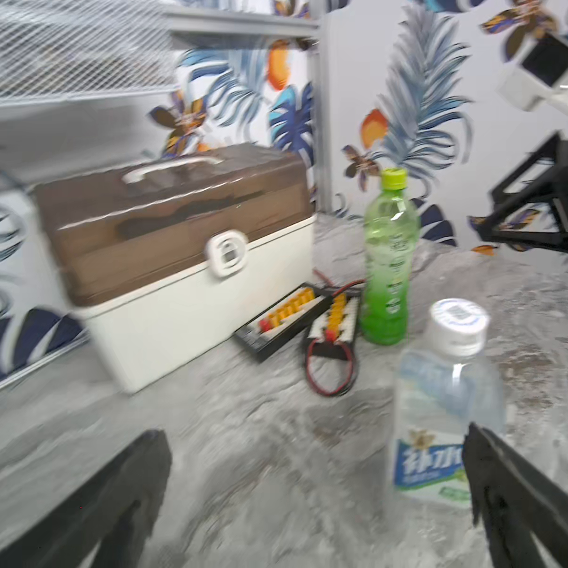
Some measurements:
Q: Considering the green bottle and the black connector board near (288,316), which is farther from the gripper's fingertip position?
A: black connector board
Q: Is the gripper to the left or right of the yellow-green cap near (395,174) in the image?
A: left
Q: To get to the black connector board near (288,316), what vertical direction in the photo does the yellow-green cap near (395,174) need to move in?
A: down
